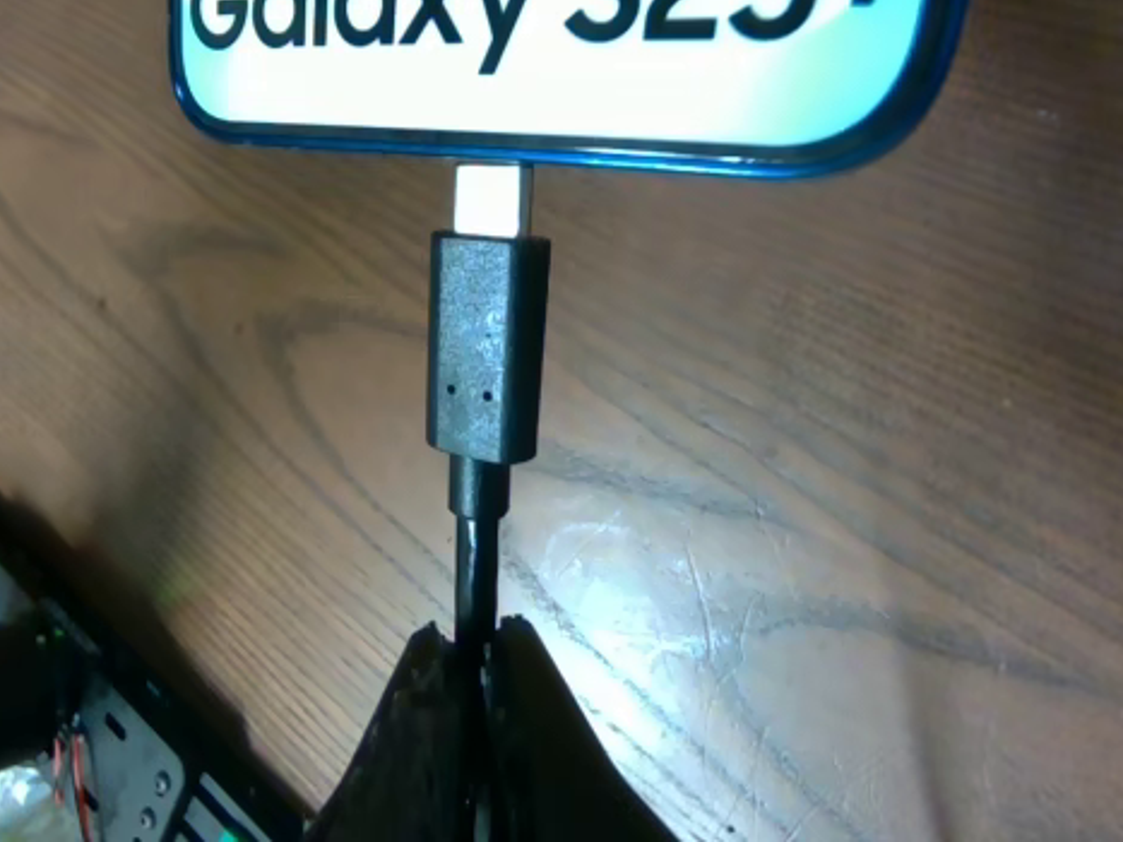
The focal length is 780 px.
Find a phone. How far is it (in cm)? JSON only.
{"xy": [756, 75], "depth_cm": 5.8}
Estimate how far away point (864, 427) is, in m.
0.220
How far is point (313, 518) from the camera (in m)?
0.321
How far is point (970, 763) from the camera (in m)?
0.206
